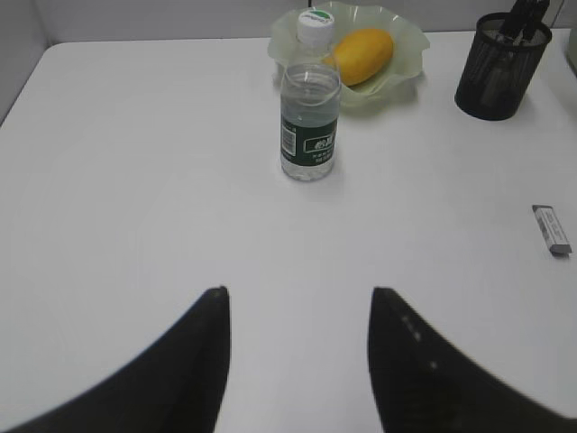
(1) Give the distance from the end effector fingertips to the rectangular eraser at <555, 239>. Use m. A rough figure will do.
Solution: approx 0.39 meters
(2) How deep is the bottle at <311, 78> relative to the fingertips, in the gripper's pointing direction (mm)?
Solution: Estimated 317 millimeters.
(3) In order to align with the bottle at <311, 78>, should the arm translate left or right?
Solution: The answer is right.
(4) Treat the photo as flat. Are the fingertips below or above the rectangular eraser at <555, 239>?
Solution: In the photo, the fingertips are below the rectangular eraser at <555, 239>.
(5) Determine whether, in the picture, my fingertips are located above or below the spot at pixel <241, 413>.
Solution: The fingertips appear above the spot at pixel <241, 413> in the picture.
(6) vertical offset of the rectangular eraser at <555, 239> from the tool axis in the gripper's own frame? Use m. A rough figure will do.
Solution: You'd move 0.11 meters down.
